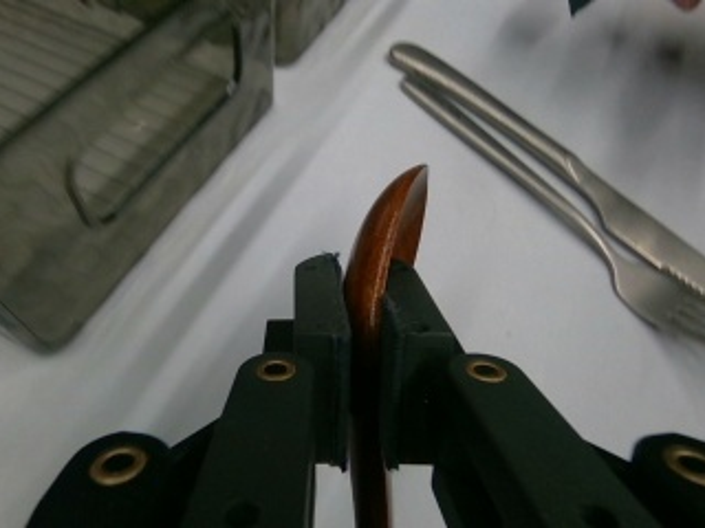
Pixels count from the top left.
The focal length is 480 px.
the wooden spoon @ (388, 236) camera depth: 94 mm.
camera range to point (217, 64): 230 mm.
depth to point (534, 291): 190 mm.
